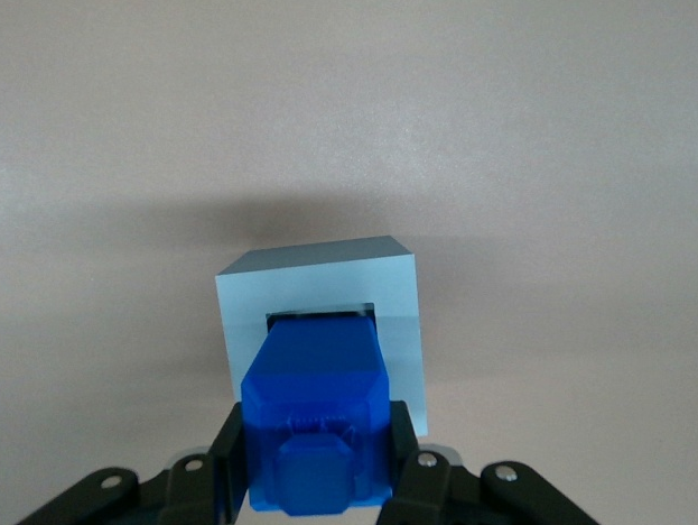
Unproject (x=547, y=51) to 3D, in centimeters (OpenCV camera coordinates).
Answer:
(12.1, -12.9, 26.1)

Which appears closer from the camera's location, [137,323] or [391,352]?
[391,352]

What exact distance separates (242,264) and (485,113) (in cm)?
17.2

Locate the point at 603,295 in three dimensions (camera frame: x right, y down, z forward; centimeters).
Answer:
(16.9, 2.2, 28.3)

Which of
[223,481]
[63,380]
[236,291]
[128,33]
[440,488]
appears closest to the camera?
[440,488]

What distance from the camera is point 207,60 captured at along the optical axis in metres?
0.26

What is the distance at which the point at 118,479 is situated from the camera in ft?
0.33

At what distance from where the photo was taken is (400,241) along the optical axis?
27.4 centimetres

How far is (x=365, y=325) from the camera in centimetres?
18.7

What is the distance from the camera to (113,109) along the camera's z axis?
257 mm

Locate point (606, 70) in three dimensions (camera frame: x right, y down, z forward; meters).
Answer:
(0.159, -0.119, 0.264)

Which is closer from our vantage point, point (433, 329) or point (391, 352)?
point (391, 352)

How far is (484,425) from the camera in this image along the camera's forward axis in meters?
0.29

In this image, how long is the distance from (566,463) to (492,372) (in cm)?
8.9

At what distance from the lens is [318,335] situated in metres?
0.18

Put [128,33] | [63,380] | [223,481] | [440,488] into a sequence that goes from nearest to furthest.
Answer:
[440,488]
[223,481]
[128,33]
[63,380]

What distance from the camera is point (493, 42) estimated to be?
0.849 ft

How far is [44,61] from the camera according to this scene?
252 millimetres

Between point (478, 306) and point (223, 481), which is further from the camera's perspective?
point (478, 306)

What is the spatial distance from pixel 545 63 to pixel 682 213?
0.439 feet

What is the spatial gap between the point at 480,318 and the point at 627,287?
101 mm

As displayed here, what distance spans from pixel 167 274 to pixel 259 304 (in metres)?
0.11

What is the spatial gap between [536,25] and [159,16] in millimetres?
224
